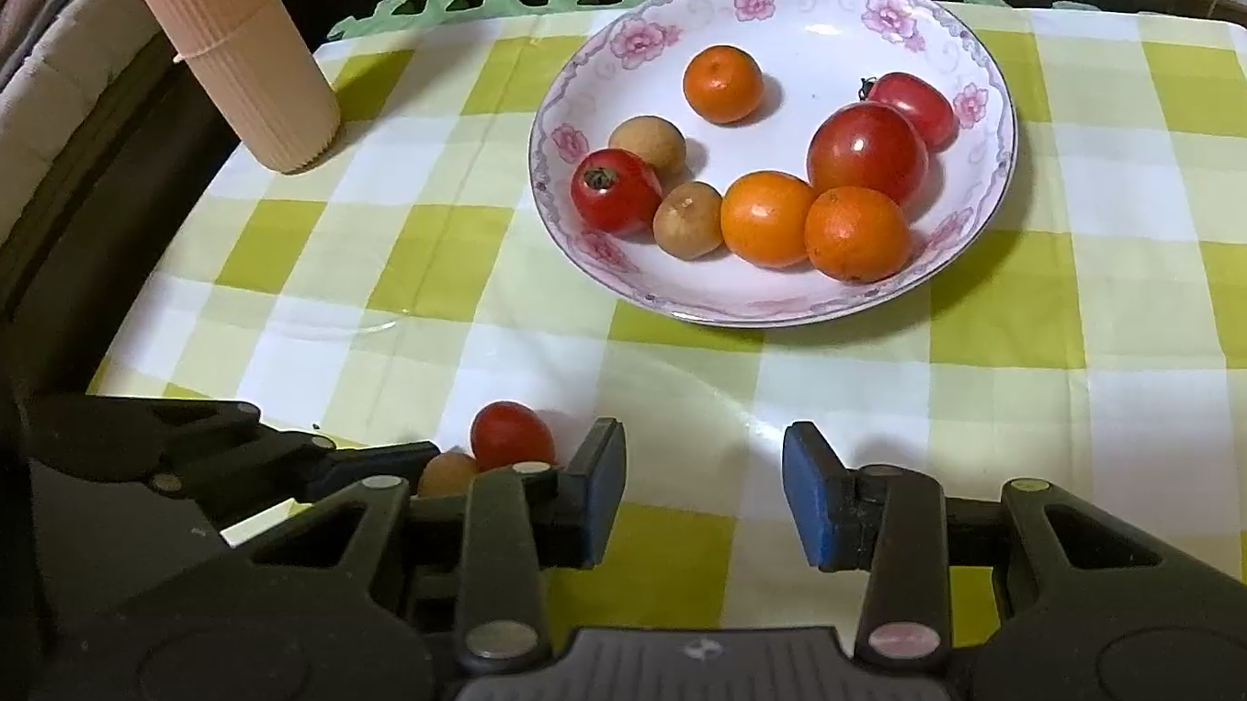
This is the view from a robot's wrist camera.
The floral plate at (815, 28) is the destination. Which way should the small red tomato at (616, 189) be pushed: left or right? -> right
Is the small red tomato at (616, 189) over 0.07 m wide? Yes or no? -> No
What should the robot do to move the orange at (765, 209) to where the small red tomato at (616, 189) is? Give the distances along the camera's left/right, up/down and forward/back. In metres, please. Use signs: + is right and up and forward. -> (-0.049, 0.008, 0.009)
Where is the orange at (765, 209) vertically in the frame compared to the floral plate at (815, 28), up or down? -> down
